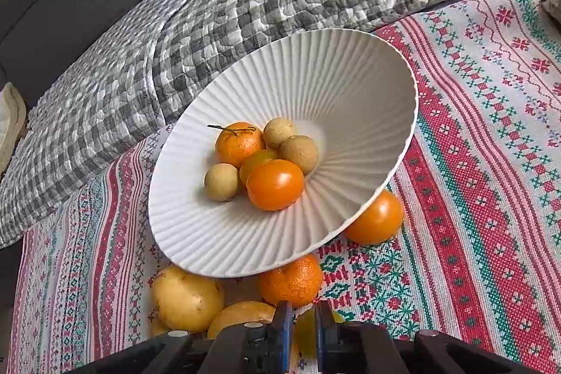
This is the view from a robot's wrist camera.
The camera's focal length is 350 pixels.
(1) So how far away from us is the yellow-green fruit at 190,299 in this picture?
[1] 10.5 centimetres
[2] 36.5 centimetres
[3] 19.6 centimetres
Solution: 3
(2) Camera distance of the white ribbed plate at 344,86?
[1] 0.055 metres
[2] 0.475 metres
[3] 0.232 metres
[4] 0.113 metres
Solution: 3
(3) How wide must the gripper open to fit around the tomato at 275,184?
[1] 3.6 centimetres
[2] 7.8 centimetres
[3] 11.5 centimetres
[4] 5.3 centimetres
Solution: 1
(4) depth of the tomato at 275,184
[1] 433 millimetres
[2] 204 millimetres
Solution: 2
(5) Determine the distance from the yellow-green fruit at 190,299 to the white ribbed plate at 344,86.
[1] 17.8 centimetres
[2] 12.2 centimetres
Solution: 1
